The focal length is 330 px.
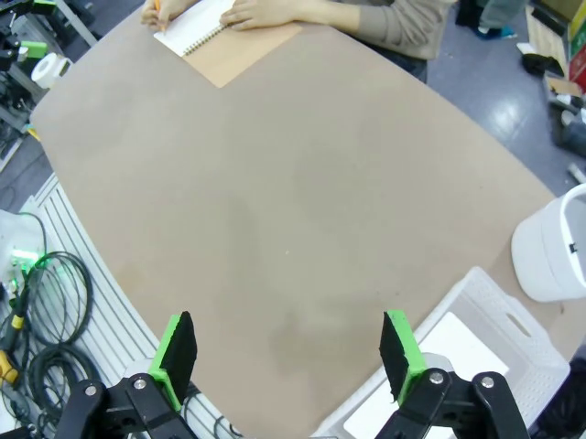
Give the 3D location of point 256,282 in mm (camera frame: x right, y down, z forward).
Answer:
(-51, 75, 455)

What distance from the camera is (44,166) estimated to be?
5.591ft

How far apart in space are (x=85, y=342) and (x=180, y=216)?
416 millimetres

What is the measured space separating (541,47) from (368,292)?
2.201 m

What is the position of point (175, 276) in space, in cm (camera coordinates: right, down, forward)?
(-17.6, 7.3, 47.1)

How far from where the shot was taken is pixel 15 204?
65.98 inches

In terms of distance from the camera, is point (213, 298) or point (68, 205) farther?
point (68, 205)

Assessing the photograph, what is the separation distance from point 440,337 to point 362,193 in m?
0.231

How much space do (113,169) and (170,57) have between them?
10.43 inches

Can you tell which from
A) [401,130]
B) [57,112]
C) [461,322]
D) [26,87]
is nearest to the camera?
[461,322]

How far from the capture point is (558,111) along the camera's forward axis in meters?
1.355

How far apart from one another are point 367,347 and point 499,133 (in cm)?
148.5

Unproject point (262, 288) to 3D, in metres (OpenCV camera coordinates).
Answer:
(-0.043, 0.084, 0.451)

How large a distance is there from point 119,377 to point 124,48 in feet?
2.411

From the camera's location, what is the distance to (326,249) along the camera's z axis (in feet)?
1.490

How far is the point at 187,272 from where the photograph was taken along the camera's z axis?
471mm

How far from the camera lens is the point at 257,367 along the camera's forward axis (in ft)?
1.390

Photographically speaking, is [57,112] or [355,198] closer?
[355,198]

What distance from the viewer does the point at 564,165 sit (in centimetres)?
130.2

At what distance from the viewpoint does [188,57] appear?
587 millimetres

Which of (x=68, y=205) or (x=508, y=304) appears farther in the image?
(x=68, y=205)

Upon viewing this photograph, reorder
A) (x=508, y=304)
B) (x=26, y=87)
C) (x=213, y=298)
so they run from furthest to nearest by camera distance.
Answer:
1. (x=26, y=87)
2. (x=213, y=298)
3. (x=508, y=304)

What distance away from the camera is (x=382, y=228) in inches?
17.78
